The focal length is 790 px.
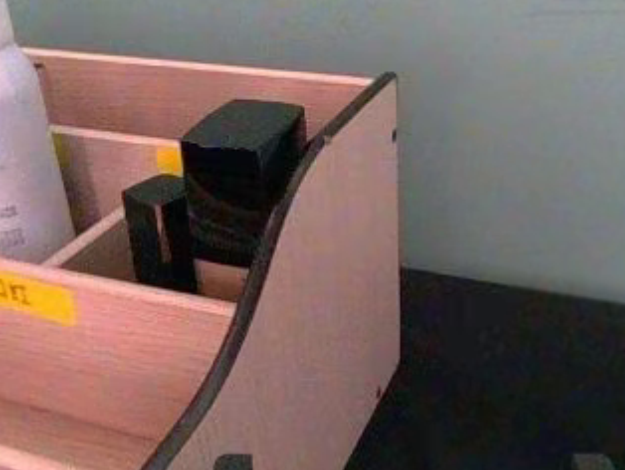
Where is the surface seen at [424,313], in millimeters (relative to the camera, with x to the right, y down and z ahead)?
(57, 40, 394)

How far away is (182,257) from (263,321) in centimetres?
4.9

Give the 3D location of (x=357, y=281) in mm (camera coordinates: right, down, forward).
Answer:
(17, 17, 291)

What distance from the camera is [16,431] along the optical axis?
0.28 m

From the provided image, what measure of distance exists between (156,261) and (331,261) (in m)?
0.06

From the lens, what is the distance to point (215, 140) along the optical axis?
0.23m

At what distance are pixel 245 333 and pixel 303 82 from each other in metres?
0.13

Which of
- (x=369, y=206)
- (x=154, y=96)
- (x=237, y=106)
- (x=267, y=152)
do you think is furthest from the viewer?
(x=154, y=96)

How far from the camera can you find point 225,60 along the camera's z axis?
43.2 cm

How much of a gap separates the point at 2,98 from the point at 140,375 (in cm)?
9.8

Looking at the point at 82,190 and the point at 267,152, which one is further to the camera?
the point at 82,190

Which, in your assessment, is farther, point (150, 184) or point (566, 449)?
point (566, 449)

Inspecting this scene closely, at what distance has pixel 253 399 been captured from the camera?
0.733 ft

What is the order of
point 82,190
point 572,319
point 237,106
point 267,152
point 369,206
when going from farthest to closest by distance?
1. point 572,319
2. point 82,190
3. point 369,206
4. point 237,106
5. point 267,152

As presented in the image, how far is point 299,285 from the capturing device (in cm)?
24.2

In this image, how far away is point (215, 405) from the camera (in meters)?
0.20

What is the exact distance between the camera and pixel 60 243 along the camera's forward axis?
0.29 meters

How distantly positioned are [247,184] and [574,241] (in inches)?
9.14

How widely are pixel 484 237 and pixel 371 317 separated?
13.1 centimetres

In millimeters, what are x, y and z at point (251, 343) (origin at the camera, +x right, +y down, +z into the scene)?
(-16, 30, 217)

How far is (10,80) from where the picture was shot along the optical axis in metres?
0.26

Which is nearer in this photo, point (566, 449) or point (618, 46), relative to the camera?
point (566, 449)

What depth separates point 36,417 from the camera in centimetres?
28.3
